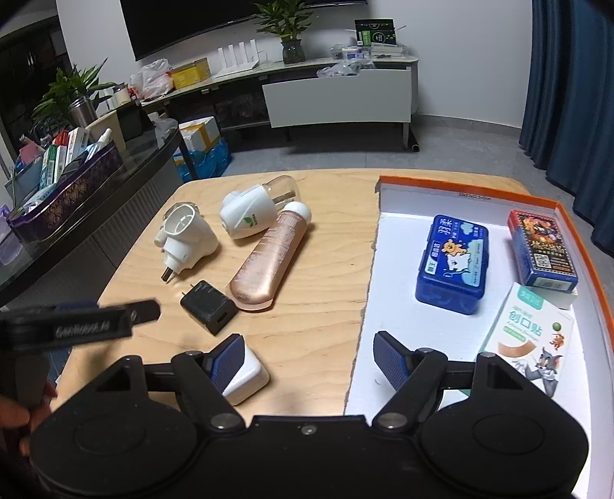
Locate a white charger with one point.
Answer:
[246, 369]

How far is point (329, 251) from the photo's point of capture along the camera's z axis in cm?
29.3

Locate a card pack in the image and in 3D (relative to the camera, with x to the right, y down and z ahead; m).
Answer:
(541,250), at (0.207, -0.017, 0.192)

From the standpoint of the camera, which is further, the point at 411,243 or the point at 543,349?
the point at 411,243

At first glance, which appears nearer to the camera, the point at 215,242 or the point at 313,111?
the point at 215,242

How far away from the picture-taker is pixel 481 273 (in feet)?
0.662

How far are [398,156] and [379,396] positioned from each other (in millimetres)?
1205

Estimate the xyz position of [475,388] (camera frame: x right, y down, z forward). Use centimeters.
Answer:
(4.7, 3.3, 6.6)

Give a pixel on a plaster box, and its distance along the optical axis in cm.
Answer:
(533, 338), 15.5 cm

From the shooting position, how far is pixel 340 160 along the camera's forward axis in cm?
119.9

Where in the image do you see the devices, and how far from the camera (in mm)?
(188, 238), 273 mm

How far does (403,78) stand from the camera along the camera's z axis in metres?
0.875

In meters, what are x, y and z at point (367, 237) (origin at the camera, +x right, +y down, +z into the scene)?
(0.062, -0.034, 0.299)

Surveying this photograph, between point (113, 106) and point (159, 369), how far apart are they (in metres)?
1.941

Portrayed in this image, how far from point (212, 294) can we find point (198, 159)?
42.10 inches

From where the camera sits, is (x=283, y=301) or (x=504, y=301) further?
(x=283, y=301)

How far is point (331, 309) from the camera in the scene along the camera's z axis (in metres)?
0.244

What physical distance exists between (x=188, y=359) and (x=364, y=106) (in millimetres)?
1168

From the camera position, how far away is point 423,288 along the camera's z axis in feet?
0.719

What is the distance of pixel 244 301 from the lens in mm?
254

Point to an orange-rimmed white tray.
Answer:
[403,338]

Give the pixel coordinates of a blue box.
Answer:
(453, 261)

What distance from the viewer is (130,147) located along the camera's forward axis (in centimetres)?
54.5
